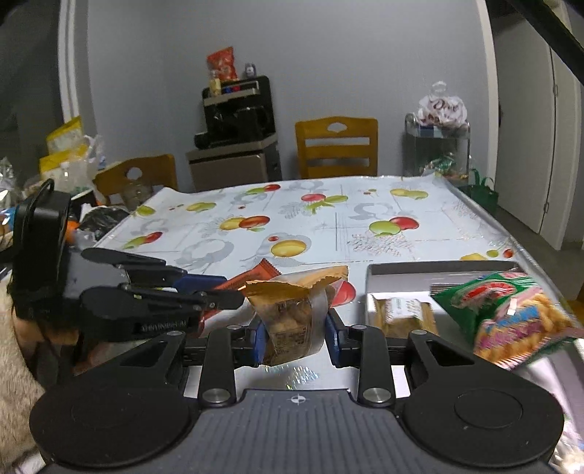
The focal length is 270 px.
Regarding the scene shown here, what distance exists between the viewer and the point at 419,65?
1.130 m

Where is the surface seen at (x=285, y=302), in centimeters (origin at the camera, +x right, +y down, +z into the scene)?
(-0.6, 2.4, 12.3)

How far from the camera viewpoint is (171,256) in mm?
441

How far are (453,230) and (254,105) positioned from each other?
1271 mm

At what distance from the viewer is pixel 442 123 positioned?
106.6 centimetres

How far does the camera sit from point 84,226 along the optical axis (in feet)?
1.660

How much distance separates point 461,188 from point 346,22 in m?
1.135

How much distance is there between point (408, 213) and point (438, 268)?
22.9 cm

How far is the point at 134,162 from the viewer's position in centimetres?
81.7

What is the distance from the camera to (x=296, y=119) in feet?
4.588

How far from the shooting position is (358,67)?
1.202m

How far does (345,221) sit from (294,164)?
45.18 inches

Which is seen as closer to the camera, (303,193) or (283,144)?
(303,193)

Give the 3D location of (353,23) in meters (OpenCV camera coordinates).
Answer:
(0.303, -1.236, 1.075)

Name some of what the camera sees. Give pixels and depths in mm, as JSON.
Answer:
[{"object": "grey tray", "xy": [397, 275], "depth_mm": 281}, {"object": "green puffed-snack bag", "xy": [511, 317], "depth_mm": 139}, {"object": "wrapped cracker pack", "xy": [401, 313], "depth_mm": 210}]

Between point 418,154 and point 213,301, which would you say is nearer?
point 213,301

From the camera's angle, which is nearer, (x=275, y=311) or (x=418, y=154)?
(x=275, y=311)

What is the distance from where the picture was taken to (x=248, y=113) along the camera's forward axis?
1272 millimetres
